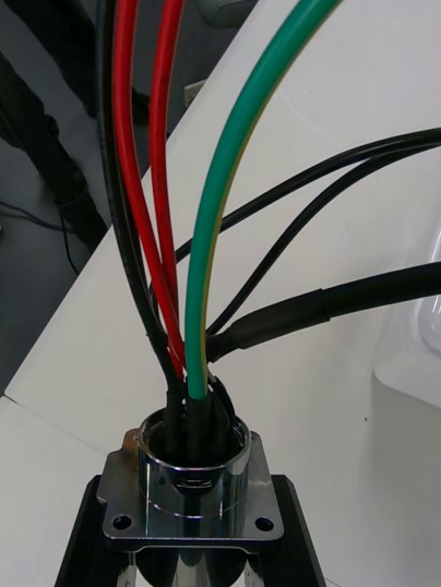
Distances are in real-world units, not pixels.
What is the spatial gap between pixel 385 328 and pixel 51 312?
3.173ft

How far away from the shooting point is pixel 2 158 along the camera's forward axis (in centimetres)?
135.7

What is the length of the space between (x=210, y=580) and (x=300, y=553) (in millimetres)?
22

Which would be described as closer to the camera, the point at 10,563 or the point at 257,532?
the point at 257,532

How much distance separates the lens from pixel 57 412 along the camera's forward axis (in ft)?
1.067

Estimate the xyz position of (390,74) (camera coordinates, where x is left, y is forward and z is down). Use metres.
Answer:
(-0.174, 0.446, -0.226)

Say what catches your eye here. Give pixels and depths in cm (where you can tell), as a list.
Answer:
- round metal socket [187, 494]: 8.9 cm
- wire harness [202, 276]

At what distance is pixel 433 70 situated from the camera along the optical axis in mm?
445

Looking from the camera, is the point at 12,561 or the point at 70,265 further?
the point at 70,265

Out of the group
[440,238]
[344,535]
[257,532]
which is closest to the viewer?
[257,532]

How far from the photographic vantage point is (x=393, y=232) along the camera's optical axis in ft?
1.239

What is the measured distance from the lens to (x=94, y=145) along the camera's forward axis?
128.9 centimetres

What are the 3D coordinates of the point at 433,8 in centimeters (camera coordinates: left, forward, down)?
(-23.6, 48.0, -31.6)

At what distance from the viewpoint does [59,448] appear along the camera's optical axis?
31.4 cm

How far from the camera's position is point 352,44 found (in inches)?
18.44

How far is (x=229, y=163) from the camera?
0.217 ft

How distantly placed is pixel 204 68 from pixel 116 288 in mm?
1176

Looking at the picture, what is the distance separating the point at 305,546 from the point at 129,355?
27.1cm
